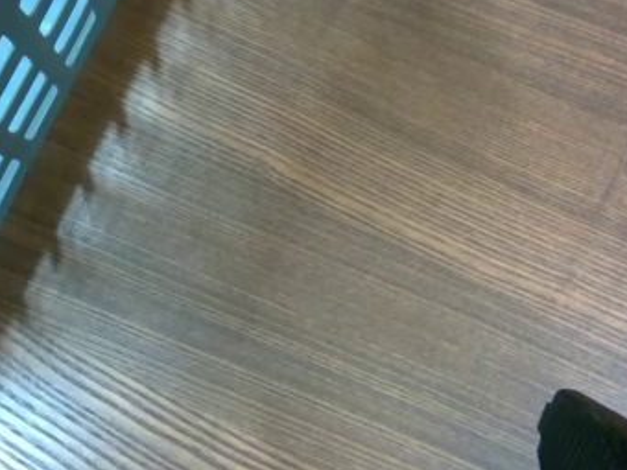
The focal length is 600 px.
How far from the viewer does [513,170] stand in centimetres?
31.4

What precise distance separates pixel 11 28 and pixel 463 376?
25.3 cm

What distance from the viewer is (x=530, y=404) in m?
0.31

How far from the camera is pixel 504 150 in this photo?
31.4cm

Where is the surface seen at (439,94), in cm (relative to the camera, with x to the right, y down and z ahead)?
(6.3, -7.1, 31.2)

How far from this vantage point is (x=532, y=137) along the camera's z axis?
0.32 m

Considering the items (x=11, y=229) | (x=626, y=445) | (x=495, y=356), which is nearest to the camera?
(x=626, y=445)

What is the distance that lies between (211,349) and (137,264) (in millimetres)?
56

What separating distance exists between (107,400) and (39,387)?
0.04m

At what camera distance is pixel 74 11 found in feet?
0.73

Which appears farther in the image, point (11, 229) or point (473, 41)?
point (473, 41)

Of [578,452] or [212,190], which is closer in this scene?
[578,452]

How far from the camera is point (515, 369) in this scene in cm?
31.1

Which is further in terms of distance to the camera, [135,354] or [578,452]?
[135,354]

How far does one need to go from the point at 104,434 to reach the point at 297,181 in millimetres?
159

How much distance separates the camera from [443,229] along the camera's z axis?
1.016 ft

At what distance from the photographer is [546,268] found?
314 mm

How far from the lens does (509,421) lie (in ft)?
1.02

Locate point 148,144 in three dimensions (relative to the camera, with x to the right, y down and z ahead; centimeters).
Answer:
(-8.5, -4.6, 29.7)

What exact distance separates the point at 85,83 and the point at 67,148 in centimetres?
3.5

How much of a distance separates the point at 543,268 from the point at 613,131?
78 millimetres

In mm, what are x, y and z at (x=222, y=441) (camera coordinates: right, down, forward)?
(-46, 102, 296)

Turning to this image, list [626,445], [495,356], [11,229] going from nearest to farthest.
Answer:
1. [626,445]
2. [11,229]
3. [495,356]
